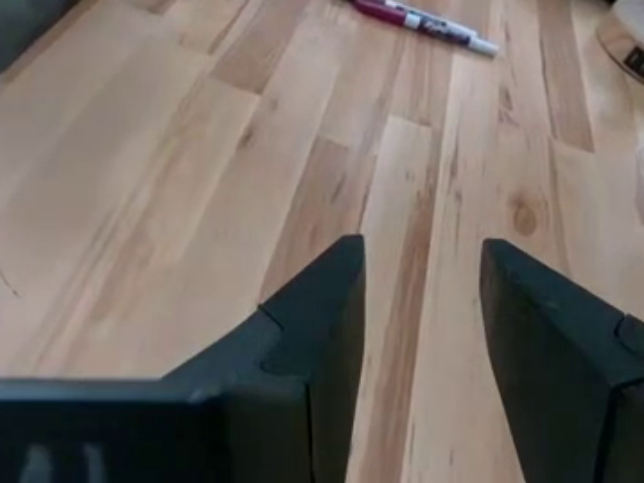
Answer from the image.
### Could you estimate how far the red marker at (386, 15) is from the fingertips of the gripper? Report lengths in cm. Round it. Answer in JSON.
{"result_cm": 43}

